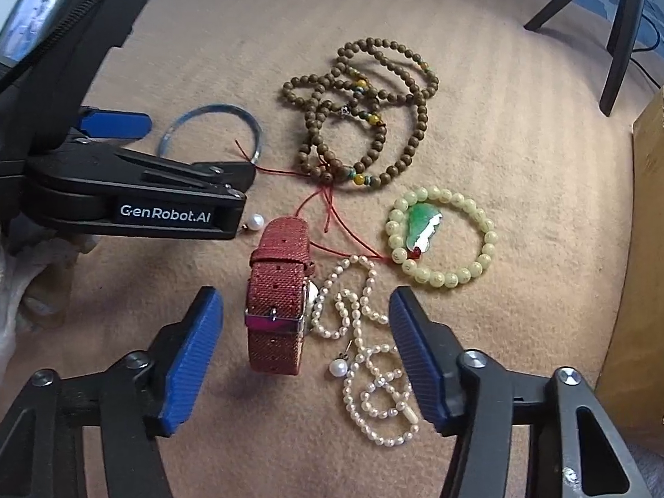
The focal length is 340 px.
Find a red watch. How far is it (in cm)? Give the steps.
Pixel: (280, 294)
Endpoints: (246, 291), (307, 298)
Apparent size = √((307 - 246)² + (298 - 291)²) = 61 px
Physical size ≈ 2.1 cm
Distance = focal length × physical size / apparent size = 340 × 2.1 / 61 = 11.7 cm
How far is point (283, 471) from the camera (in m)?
0.122
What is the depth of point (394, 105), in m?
0.217
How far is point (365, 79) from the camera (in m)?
0.225
